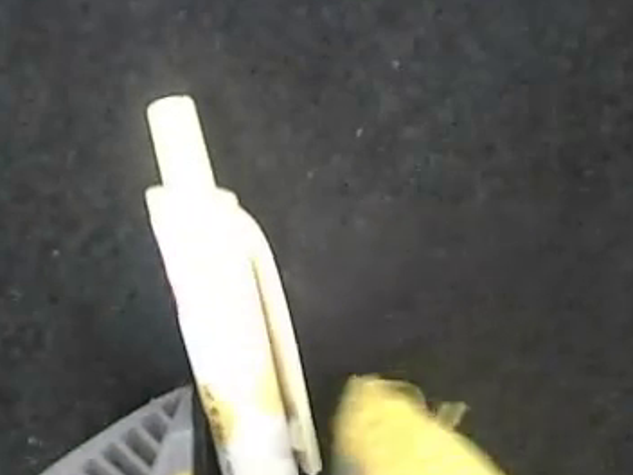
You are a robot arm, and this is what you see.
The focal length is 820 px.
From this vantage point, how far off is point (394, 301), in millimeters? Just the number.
148
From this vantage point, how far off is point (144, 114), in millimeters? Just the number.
131
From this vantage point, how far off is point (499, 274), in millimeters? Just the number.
150
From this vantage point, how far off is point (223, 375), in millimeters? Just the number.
121
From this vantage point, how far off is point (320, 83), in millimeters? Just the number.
134
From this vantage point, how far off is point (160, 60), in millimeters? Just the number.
129
